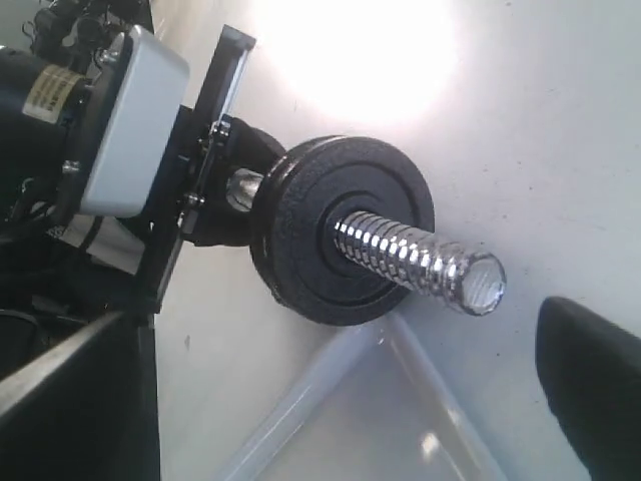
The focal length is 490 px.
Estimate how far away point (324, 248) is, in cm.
19.5
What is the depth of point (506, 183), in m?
0.224
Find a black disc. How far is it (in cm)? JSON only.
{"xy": [333, 177], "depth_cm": 19.1}
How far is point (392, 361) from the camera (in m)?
0.238
